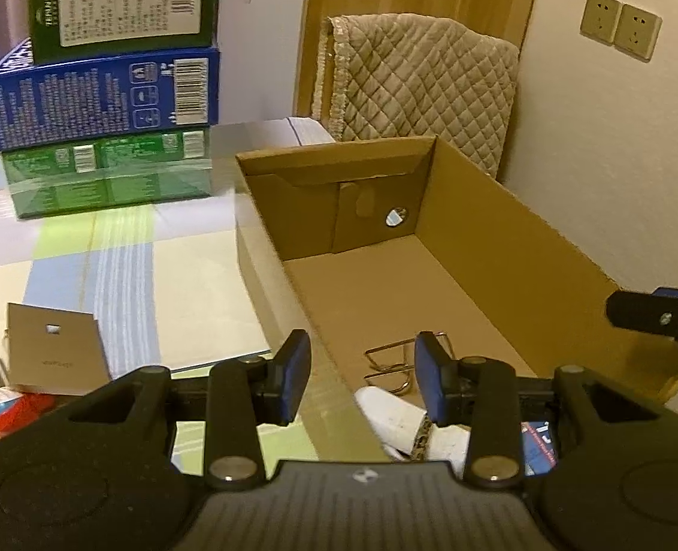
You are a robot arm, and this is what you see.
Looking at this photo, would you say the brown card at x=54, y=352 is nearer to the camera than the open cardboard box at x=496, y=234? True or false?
true
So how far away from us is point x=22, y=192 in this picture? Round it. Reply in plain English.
Measured from the camera, point x=22, y=192 is 43 centimetres away.
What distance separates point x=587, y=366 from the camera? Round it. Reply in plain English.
The estimated depth of point x=587, y=366 from the camera is 32 centimetres.
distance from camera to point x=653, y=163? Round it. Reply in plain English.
The camera sees point x=653, y=163 at a depth of 63 centimetres.
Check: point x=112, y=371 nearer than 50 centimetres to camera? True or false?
true
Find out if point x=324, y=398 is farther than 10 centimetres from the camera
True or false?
true
